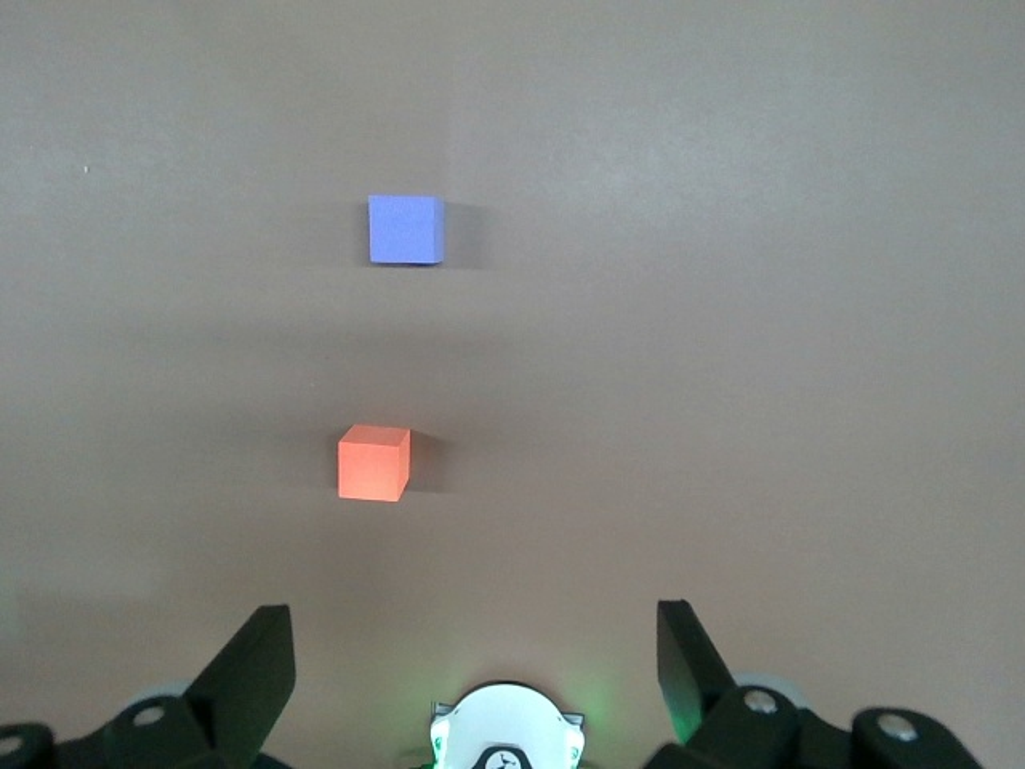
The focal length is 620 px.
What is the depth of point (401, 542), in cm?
70.9
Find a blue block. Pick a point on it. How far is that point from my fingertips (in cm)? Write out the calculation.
Where the fingertips would meet: pixel (475, 612), depth ~ 16.4 cm
Blue block: pixel (407, 223), depth ~ 56.3 cm
Forward = object depth - fingertip depth = 56.3 - 16.4 = 39.9 cm
Right of the fingertips ~ -8.8 cm
Down from the fingertips ~ -20.8 cm
Distance = sqrt(forward**2 + right**2 + down**2) = sqrt(39.9**2 + (-8.8)**2 + (-20.8)**2) = 45.8 cm
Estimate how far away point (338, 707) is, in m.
0.769
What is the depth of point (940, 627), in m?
0.701
